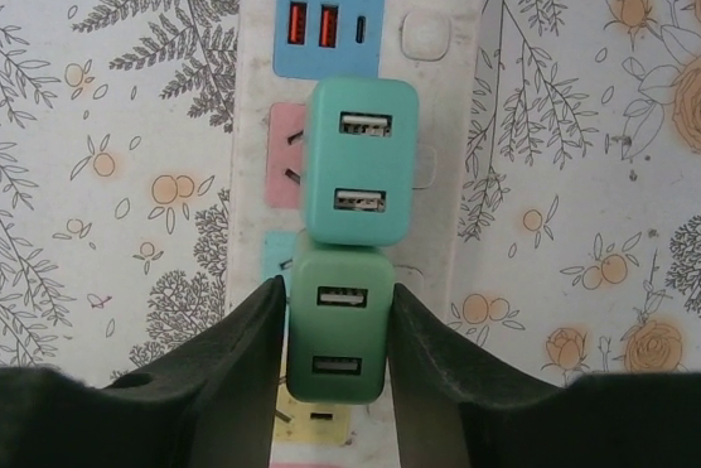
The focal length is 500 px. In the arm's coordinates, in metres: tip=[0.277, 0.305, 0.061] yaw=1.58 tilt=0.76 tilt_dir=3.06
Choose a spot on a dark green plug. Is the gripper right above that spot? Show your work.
Dark green plug: pixel (339, 326)
Where the gripper would land: (333, 292)
Error right in the image ≈ -0.001 m
Error up in the image ≈ -0.002 m
Image right, in the arm's axes = (cos(yaw), sin(yaw)) = (cos(1.58), sin(1.58)) = (-0.009, 1.000)
Image up, in the arm's axes = (-sin(yaw), cos(yaw)) = (-1.000, -0.009)
Move = error right * image right + error up * image up = -0.001 * (-0.009, 1.000) + (-0.002) * (-1.000, -0.009) = (0.002, -0.001) m
Target = tip + move = (0.277, 0.305) + (0.002, -0.001) = (0.279, 0.304) m
Distance to move = sqrt(0.002^2 + (-0.001)^2) = 0.002 m
Lined up (within 0.02 m)? 0.002 < 0.02, so yes
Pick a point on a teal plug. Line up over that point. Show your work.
Teal plug: pixel (362, 160)
Where the gripper would land: (333, 292)
Error right in the image ≈ 0.004 m
Error up in the image ≈ 0.039 m
Image right, in the arm's axes = (cos(yaw), sin(yaw)) = (cos(1.58), sin(1.58)) = (-0.009, 1.000)
Image up, in the arm's axes = (-sin(yaw), cos(yaw)) = (-1.000, -0.009)
Move = error right * image right + error up * image up = 0.004 * (-0.009, 1.000) + 0.039 * (-1.000, -0.009) = (-0.039, 0.004) m
Target = tip + move = (0.277, 0.305) + (-0.039, 0.004) = (0.238, 0.309) m
Distance to move = sqrt((-0.039)^2 + 0.004^2) = 0.039 m
Lined up to begin with (within 0.02 m)? 0.039 >= 0.02, so no
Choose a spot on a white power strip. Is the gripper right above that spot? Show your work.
White power strip: pixel (453, 105)
Where the gripper would land: (333, 292)
Error right in the image ≈ 0.041 m
Error up in the image ≈ 0.059 m
Image right, in the arm's axes = (cos(yaw), sin(yaw)) = (cos(1.58), sin(1.58)) = (-0.009, 1.000)
Image up, in the arm's axes = (-sin(yaw), cos(yaw)) = (-1.000, -0.009)
Move = error right * image right + error up * image up = 0.041 * (-0.009, 1.000) + 0.059 * (-1.000, -0.009) = (-0.059, 0.040) m
Target = tip + move = (0.277, 0.305) + (-0.059, 0.040) = (0.218, 0.345) m
Distance to move = sqrt((-0.059)^2 + 0.040^2) = 0.071 m
Lined up (within 0.02 m)? 0.071 >= 0.02, so no
